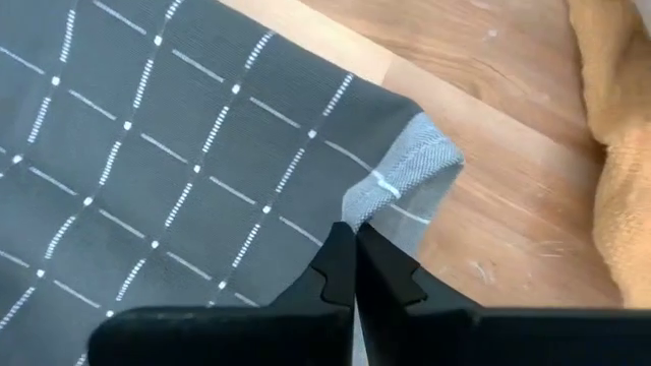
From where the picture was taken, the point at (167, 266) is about one hundred thirty-six millimetres away.
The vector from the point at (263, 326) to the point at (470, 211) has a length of one hundred eighteen millimetres.
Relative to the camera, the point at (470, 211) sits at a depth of one hundred thirty-two millimetres.
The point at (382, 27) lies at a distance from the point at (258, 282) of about one hundred thirteen millimetres.
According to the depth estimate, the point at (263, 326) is thirty-four millimetres from the camera.
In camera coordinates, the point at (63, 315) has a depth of one hundred thirty-nine millimetres.
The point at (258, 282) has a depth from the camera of one hundred thirty-five millimetres.
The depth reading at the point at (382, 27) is one hundred twenty-eight millimetres.
